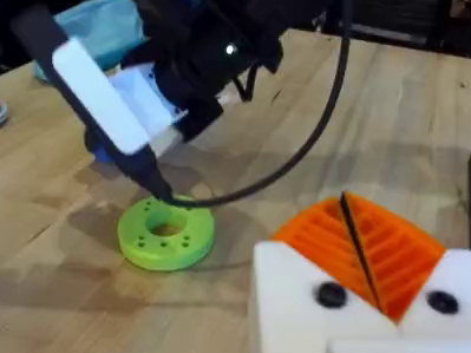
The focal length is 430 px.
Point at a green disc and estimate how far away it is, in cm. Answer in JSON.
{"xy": [167, 233], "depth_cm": 40.9}
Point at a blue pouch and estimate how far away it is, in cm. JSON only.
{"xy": [100, 21], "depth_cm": 69.9}
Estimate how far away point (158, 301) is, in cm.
35.0
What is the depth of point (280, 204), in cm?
45.5
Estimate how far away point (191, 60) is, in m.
0.363
